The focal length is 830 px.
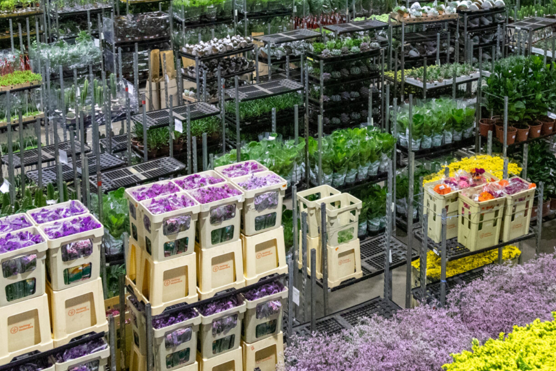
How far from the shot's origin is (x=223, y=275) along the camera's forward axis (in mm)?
4859

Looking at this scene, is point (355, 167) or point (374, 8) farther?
point (374, 8)

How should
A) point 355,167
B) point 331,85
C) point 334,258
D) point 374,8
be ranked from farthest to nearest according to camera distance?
point 374,8, point 331,85, point 355,167, point 334,258

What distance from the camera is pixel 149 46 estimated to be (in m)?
10.8

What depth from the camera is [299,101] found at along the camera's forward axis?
8574 mm

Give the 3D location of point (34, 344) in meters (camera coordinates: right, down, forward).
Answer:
(-1.22, 0.80, 4.33)

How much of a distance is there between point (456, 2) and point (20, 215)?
666 cm

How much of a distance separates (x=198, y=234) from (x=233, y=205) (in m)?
0.25

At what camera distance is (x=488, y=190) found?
224 inches

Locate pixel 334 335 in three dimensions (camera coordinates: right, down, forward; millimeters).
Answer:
(302, 798, 4472)

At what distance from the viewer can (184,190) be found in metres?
4.89

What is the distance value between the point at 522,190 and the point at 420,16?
4050mm

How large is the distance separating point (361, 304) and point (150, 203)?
1648 millimetres

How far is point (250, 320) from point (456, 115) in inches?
132

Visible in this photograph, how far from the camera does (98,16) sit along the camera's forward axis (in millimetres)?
11687

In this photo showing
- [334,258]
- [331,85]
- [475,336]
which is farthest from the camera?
[331,85]

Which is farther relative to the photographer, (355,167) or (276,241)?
(355,167)

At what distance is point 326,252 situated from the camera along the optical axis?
565 centimetres

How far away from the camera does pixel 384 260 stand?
20.3 ft

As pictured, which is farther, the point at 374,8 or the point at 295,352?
the point at 374,8

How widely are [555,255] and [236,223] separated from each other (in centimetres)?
199

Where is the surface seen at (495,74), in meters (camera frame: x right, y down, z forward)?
(2.02, -1.03, 7.60)

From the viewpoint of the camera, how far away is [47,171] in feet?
23.0
